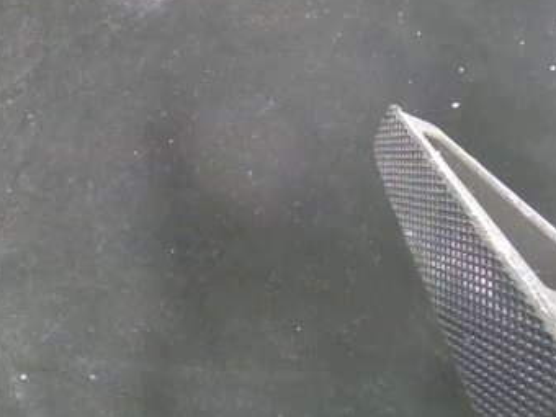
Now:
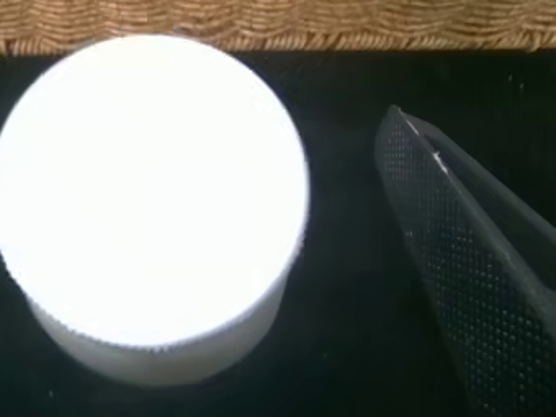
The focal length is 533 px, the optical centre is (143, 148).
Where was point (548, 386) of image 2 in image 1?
on the gripper
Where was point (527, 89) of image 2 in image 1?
out of view
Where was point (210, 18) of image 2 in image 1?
out of view
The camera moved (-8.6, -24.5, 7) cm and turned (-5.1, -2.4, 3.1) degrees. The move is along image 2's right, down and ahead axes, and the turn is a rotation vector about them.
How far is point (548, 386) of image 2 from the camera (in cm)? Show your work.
Match in image 1: it moves with the camera, so can't triangulate
Depth by eye ≈ 7.2 cm
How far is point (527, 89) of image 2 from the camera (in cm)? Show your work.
Match in image 1: out of view, so can't triangulate
Depth by eye ≈ 21.6 cm
